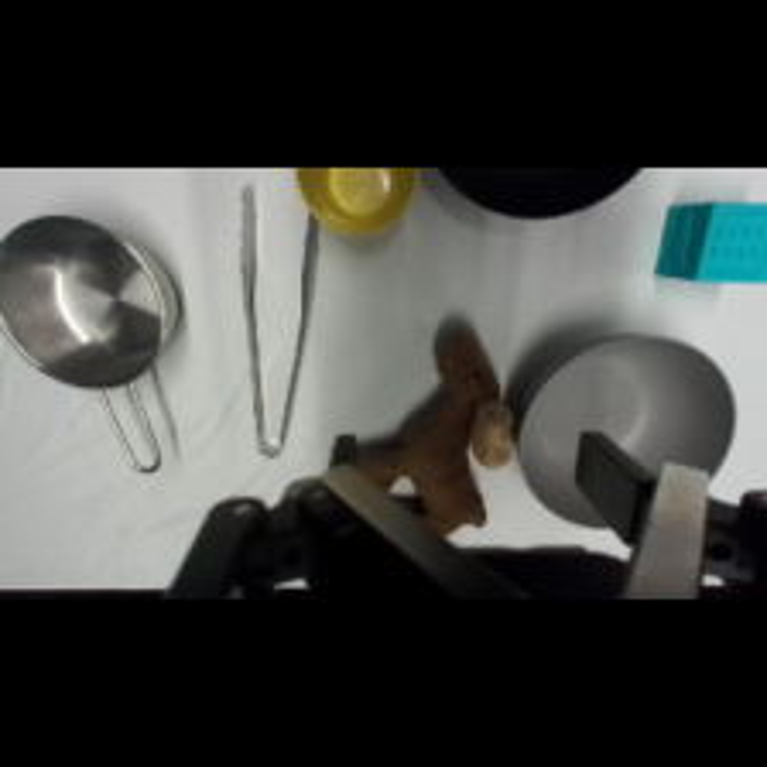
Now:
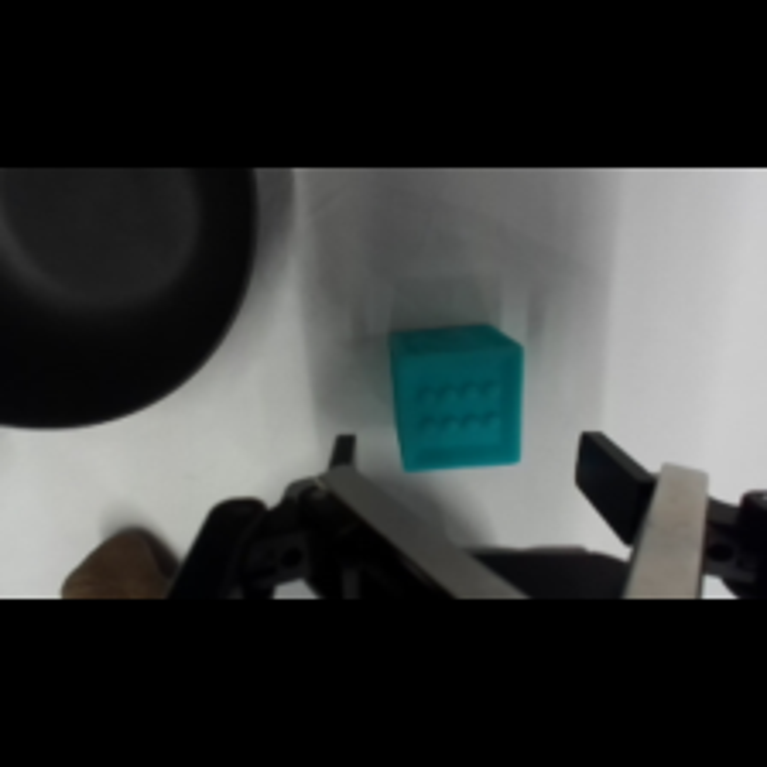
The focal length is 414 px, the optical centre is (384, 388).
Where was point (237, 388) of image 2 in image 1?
[560, 235]
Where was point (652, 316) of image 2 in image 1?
out of view
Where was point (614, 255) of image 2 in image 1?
out of view
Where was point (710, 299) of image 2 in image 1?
out of view
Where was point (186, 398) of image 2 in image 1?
[525, 239]
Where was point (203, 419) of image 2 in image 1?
[531, 255]
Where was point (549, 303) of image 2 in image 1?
out of view
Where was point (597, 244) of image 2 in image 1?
out of view
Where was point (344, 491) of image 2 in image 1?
on the gripper
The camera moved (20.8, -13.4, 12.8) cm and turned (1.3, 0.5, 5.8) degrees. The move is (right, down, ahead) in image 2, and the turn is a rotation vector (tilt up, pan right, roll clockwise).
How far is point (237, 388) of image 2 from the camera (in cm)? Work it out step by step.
Match in image 1: (560, 235)
Lens distortion: small
Corrected for the turn = (560, 235) rotated by (-1.3, -0.5, -5.8) degrees = (539, 230)
Shift in x = 539 - 237 = 302 px
Pixels from centre = 539 - 384 = 155 px
Depth = (focal length * move right - pixels from centre * move ahead) / shift = (414 * 20.8 - 155 * 12.8) / 302 = (8611.2 - 1984) / 302 = 6627.2 / 302 = 21.9 cm
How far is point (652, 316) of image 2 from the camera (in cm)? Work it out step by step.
Match in image 1: out of view, so can't triangulate
Depth by eye ~ 21.7 cm
